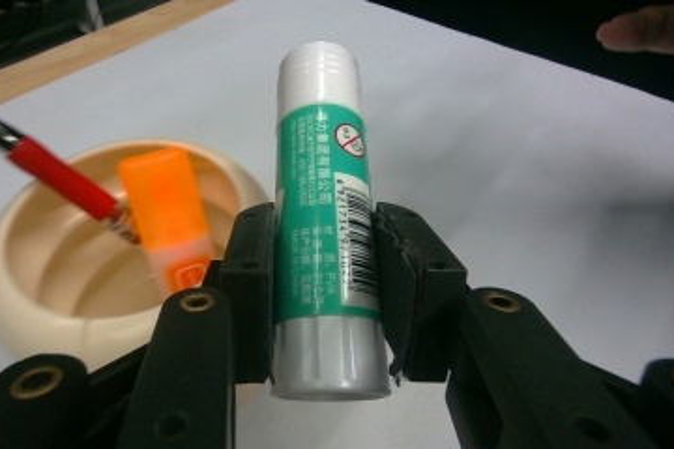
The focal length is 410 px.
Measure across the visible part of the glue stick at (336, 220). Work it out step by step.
Physical span ≈ 2.0 cm
Endpoints: (278, 220), (369, 220)
Span in the image = 369 − 278 = 91 px
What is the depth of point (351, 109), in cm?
10.1
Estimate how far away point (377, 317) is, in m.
0.08
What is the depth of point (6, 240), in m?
0.13
